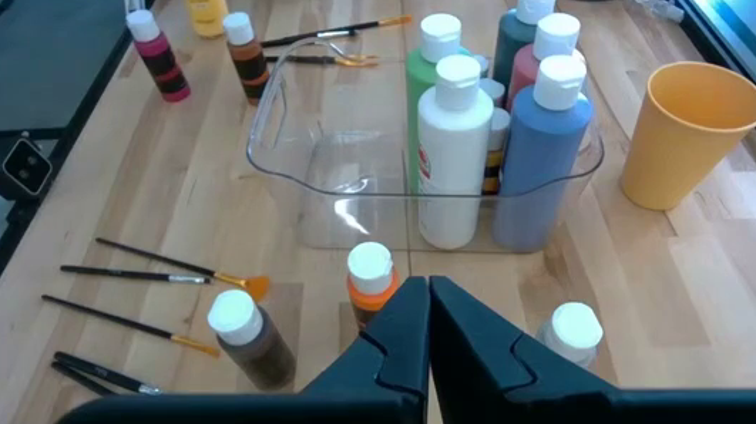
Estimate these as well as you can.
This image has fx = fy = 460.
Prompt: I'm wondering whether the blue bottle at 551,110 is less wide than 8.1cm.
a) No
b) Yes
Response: b)

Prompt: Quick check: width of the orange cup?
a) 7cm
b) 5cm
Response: a)

